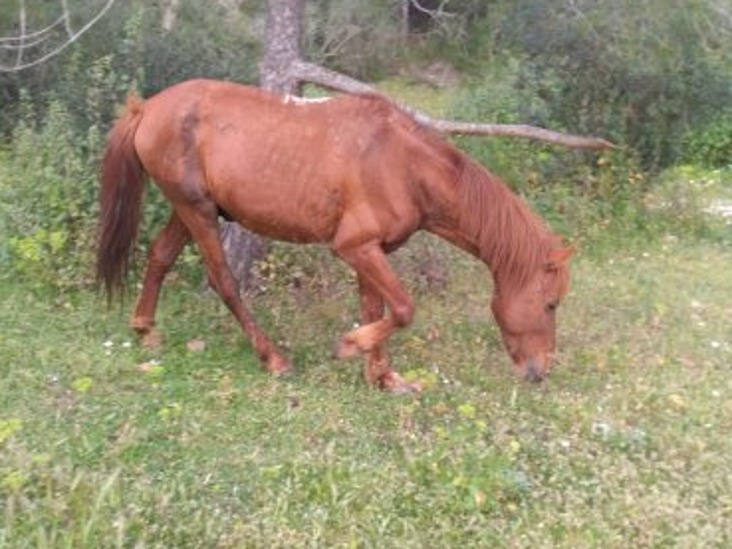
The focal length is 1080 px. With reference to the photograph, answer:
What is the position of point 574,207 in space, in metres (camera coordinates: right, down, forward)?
(1.69, -0.55, 8.74)

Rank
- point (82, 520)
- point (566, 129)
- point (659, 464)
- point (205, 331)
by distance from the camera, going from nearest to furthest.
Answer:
point (82, 520) → point (659, 464) → point (205, 331) → point (566, 129)

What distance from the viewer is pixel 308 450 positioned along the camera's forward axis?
187 inches

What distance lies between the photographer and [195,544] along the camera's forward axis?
4035 millimetres

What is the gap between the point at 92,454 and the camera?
4548 mm

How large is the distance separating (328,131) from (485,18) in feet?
30.7

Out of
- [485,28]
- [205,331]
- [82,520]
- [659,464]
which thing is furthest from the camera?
[485,28]

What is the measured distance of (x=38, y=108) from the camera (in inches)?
455

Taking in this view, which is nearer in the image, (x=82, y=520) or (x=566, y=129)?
(x=82, y=520)

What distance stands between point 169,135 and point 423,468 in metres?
2.21

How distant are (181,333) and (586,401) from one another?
2343 mm

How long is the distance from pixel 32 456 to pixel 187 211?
1.76 meters

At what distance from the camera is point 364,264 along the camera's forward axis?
532 cm

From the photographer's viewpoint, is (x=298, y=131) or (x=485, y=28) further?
(x=485, y=28)

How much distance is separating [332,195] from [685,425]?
81.5 inches

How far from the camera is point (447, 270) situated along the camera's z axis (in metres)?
7.34

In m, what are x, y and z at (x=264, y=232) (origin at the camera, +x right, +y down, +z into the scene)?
(-0.53, -0.22, 5.63)

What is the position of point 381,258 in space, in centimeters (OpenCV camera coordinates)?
(8, -8, 533)

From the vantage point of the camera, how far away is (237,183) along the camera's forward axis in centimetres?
547

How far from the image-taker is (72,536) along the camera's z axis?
393 cm

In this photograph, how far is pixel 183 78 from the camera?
10.2 metres

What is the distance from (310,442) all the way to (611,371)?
6.38ft

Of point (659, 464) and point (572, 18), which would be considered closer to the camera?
point (659, 464)
